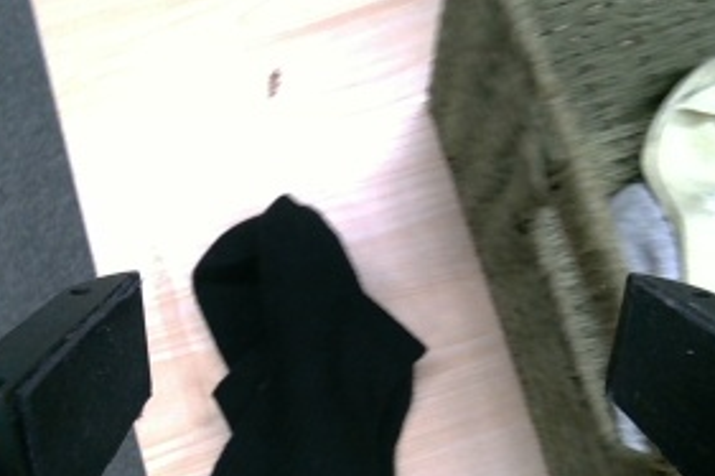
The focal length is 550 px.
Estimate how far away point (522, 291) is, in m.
0.21
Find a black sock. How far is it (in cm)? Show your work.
Position in the image: (304, 403)
Endpoints: (215, 397), (405, 412)
Span in the image = √((405 − 215)² + (412 − 397)²) = 191 px
Real span ≈ 8.6 cm
Depth = focal length × real span / span in the image = 550 × 8.6 / 191 = 24.8 cm
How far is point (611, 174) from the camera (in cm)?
25.4
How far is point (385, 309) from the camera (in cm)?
25.2
